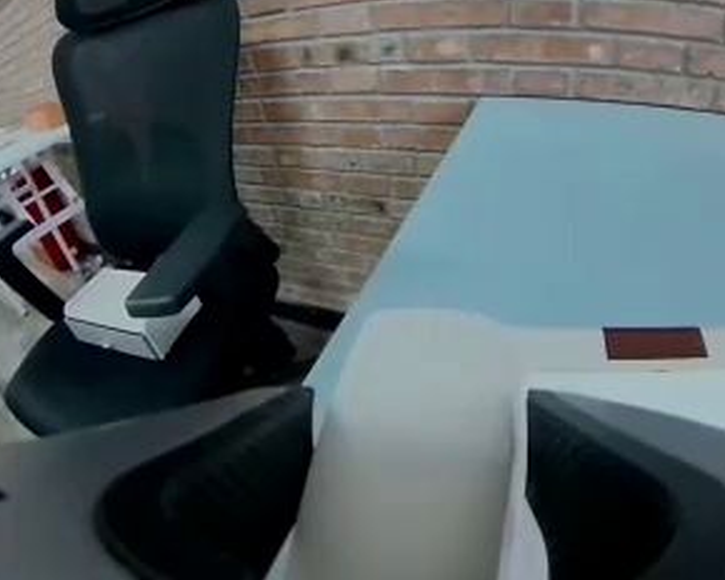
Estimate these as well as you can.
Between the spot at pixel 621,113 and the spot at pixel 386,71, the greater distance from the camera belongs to the spot at pixel 386,71.
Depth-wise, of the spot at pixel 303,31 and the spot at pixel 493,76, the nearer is the spot at pixel 493,76.
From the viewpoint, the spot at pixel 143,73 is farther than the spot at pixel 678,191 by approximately 0.321 m.
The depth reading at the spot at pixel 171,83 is 0.633 m.
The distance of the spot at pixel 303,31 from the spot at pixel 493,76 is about 0.394 m.
